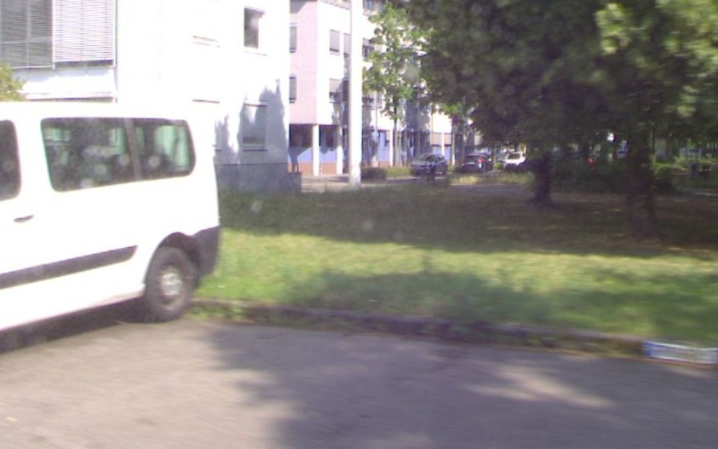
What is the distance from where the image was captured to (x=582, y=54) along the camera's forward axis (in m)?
10.1

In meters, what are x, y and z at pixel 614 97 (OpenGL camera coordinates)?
(3.39, 1.63, -11.09)

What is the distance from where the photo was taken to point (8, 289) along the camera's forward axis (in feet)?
21.8

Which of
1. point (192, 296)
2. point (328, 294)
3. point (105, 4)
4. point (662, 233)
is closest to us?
point (328, 294)

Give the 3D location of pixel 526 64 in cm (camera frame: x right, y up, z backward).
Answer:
(242, 222, -1198)

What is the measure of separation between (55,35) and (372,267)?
1758 cm

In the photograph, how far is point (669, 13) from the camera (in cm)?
963

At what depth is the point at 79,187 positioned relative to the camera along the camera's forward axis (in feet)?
23.7

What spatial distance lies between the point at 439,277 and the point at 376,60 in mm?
46253

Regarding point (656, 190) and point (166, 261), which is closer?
point (166, 261)

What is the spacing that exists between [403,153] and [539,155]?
52026mm

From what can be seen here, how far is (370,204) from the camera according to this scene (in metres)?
23.6

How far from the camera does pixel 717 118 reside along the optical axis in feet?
35.2

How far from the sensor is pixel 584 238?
1502 centimetres

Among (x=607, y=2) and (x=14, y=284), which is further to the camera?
(x=607, y=2)

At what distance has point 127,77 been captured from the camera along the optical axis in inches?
928

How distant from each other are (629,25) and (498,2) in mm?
1946

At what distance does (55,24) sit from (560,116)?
17493 millimetres

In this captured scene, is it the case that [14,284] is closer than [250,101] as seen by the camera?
Yes

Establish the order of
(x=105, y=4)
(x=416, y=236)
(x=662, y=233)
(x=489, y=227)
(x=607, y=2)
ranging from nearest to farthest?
1. (x=607, y=2)
2. (x=416, y=236)
3. (x=662, y=233)
4. (x=489, y=227)
5. (x=105, y=4)

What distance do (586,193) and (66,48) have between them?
54.5 feet

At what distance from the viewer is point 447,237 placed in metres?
14.8

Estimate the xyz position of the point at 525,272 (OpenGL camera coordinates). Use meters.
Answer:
(2.04, -0.54, -10.37)
